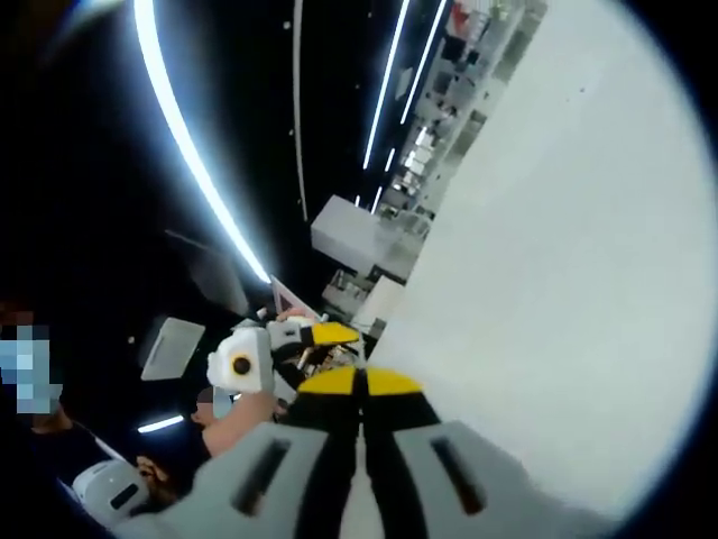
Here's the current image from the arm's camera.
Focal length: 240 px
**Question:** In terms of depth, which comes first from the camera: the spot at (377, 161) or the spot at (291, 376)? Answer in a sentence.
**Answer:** Between the spot at (377, 161) and the spot at (291, 376), the lens is nearest to the spot at (291, 376).

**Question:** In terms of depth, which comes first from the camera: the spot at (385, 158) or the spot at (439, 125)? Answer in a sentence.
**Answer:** Between the spot at (385, 158) and the spot at (439, 125), the lens is nearest to the spot at (439, 125).

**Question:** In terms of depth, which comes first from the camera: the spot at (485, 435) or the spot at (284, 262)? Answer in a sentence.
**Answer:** Between the spot at (485, 435) and the spot at (284, 262), the lens is nearest to the spot at (485, 435).

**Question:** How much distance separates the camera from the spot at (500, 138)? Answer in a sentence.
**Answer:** The picture puts the spot at (500, 138) at a depth of 1.3 feet.

